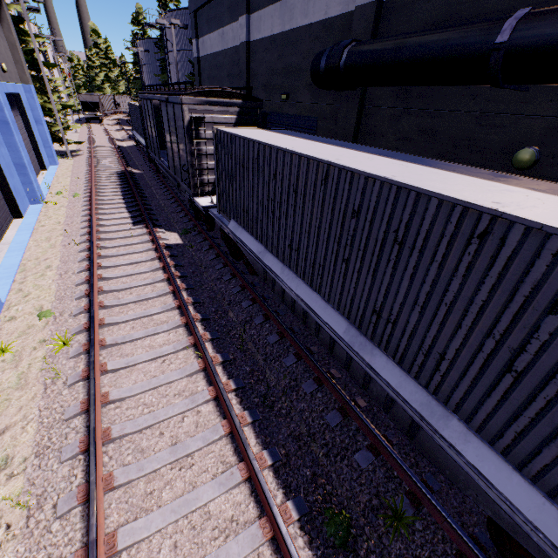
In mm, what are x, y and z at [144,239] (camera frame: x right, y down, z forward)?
(-5235, -1542, 10844)

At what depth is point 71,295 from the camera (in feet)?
25.8

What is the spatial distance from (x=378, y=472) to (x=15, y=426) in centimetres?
616

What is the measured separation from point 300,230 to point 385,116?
5.86 metres

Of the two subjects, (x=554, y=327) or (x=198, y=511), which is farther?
(x=198, y=511)

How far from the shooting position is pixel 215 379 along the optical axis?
5.41 m

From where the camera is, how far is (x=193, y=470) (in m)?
4.32

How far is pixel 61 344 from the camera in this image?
6.23 metres

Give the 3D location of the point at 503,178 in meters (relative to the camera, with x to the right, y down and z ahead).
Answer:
(3.28, -1.47, 4.07)

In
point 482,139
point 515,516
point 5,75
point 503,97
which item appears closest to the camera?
point 515,516

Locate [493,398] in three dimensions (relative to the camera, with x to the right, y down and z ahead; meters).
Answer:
(2.30, 1.29, 3.00)

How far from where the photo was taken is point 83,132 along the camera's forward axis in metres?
38.4

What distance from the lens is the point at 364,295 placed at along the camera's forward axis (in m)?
4.36

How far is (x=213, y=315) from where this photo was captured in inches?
295

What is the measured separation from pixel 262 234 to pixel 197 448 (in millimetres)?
4775

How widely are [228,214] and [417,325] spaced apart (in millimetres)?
6843

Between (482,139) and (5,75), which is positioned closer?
(482,139)

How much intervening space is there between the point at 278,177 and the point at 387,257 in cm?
313

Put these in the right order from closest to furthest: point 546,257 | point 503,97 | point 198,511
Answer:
1. point 546,257
2. point 198,511
3. point 503,97

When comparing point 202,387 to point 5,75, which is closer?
point 202,387

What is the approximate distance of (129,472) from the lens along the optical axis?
4.16m

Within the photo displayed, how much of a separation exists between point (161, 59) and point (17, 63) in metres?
24.4

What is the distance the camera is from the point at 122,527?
362 centimetres
